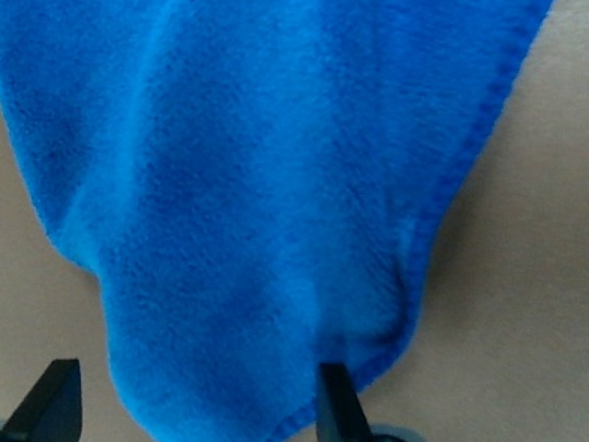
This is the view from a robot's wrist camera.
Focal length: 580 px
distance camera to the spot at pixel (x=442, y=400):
15 cm.
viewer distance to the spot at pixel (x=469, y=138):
13 cm.
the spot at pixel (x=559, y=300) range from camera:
14 cm.
